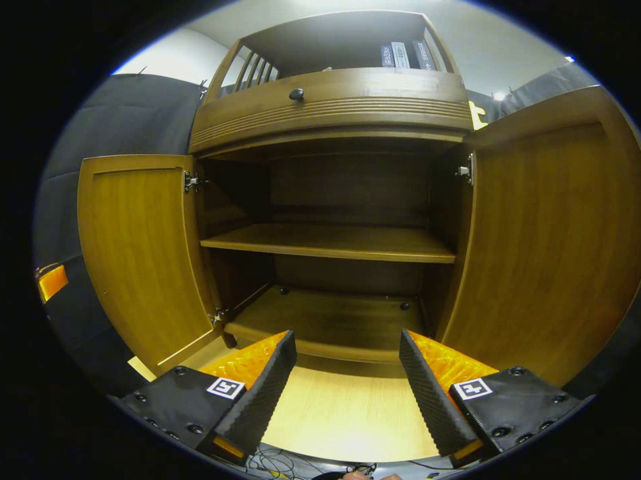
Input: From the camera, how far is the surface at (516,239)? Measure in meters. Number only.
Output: 0.143
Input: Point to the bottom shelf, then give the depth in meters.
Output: (328,317), 0.600 m
